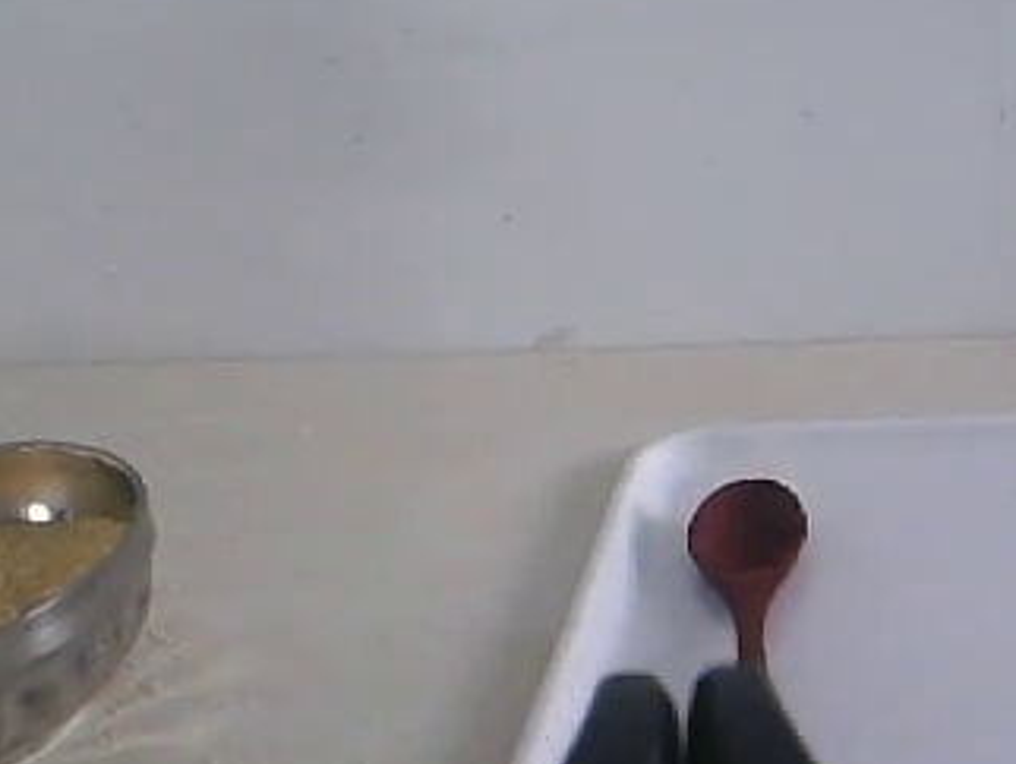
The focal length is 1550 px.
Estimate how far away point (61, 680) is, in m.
0.461
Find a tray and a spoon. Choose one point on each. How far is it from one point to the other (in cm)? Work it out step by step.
Tray: at (989, 655), depth ≈ 48.4 cm
Spoon: at (749, 528), depth ≈ 54.1 cm
Offset in the image plane ≈ 7.9 cm
Depth offset = 54.1 − 48.4 = 5.7 cm
Distance = √(offset in the image plane² + depth offset²) = √(7.9² + 5.7²) = 9.7 cm
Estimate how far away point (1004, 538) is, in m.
0.542
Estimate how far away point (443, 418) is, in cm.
68.0
